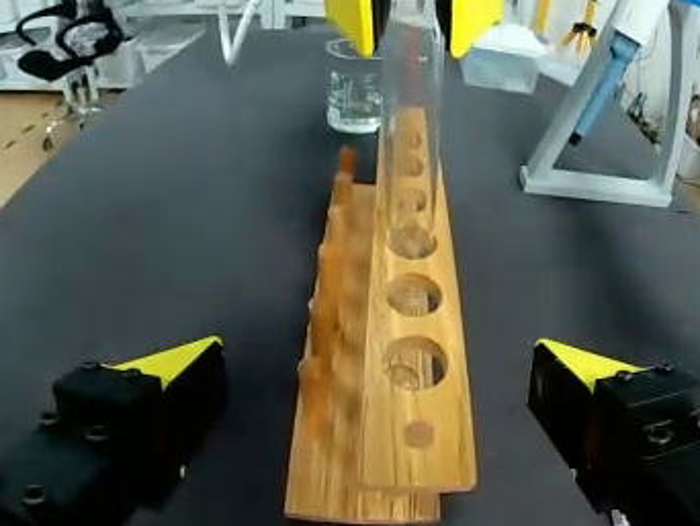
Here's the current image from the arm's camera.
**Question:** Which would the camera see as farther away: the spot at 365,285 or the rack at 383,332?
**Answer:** My answer is the spot at 365,285.

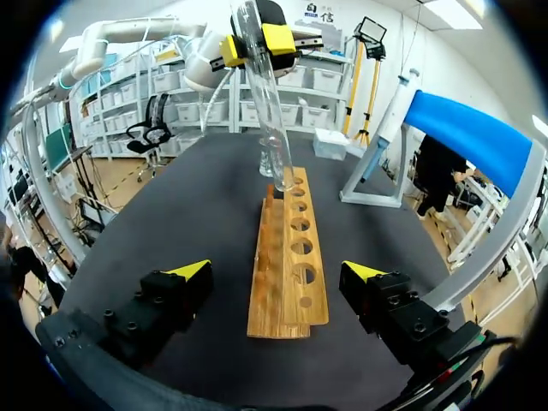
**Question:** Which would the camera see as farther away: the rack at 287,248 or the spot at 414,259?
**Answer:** My answer is the spot at 414,259.

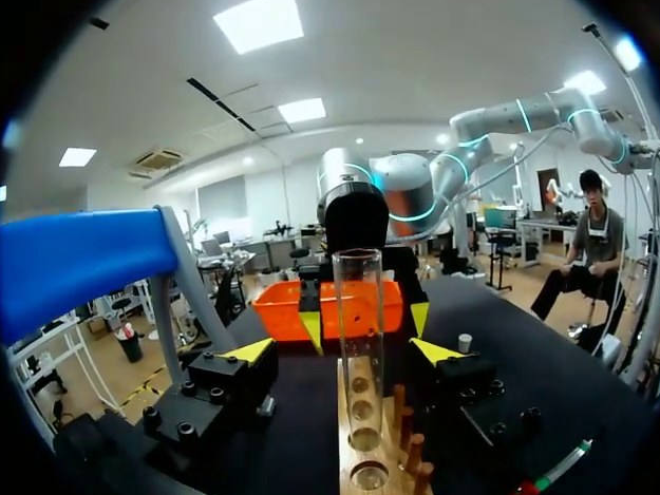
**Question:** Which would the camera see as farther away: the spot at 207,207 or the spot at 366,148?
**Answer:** My answer is the spot at 207,207.

